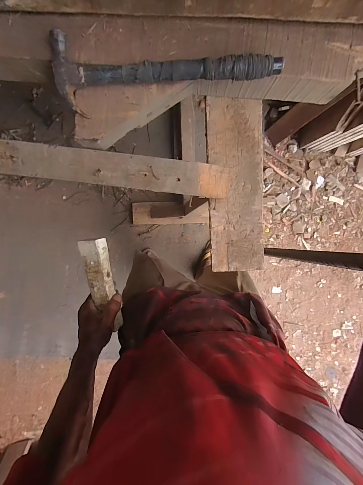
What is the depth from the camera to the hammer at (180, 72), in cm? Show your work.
Edge pixels: (50, 44), (282, 71)
Actual span parallel to the image plane ≈ 35.0 cm
Apparent span = √((282 - 50)² + (71 - 44)²) = 234 px
Focal length ≈ 240 px
Distance = focal length · actual span / apparent span = 240 · 35.0 / 234 = 35.9 cm
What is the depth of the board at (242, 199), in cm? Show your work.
Edge pixels: (233, 97), (237, 271)
Actual span parallel to the image plane ≈ 33.9 cm
Apparent span = √((237 - 233)² + (271 - 97)²) = 174 px
Distance = focal length · actual span / apparent span = 240 · 33.9 / 174 = 46.8 cm
